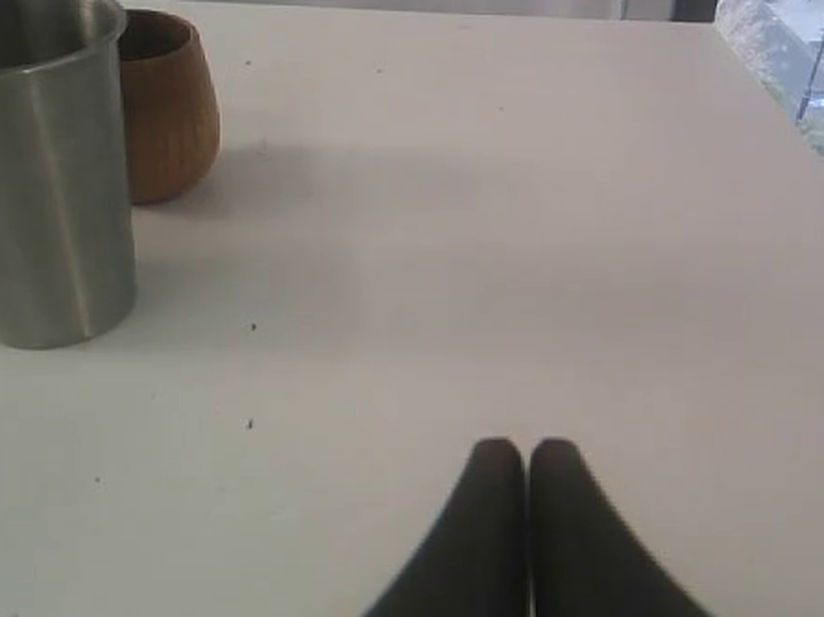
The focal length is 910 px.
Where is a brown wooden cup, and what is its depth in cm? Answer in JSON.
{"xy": [169, 102], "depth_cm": 45.2}
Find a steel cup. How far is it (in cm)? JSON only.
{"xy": [28, 157], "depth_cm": 33.2}
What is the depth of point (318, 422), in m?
0.372
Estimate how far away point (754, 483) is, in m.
0.369
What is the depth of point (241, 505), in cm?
33.3
